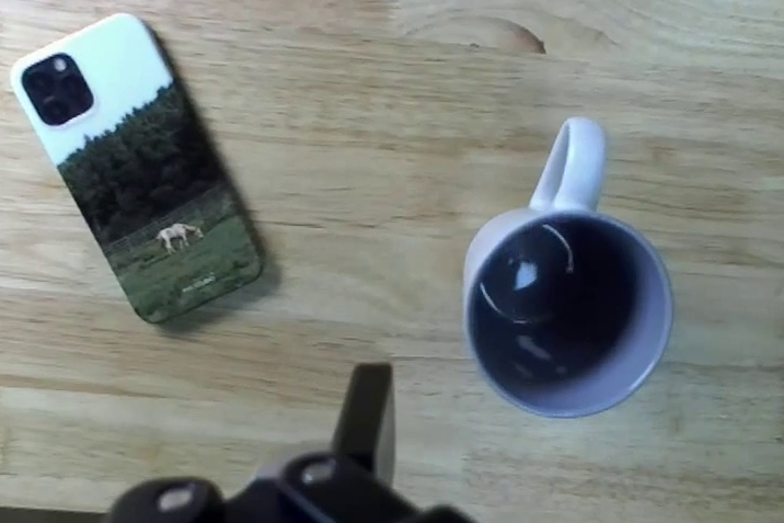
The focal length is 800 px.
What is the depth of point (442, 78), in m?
0.423
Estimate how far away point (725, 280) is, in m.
0.452
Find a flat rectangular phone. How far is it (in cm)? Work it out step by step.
Position in the image: (141, 170)
Opposite edges: (69, 35), (216, 300)
Span in pixels = √((216 − 69)² + (300 − 35)²) = 303 px
Real span ≈ 15.0 cm
Distance = focal length × real span ÷ span in pixels = 800 × 15.0 ÷ 303 = 39.6 cm
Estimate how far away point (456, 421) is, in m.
0.459
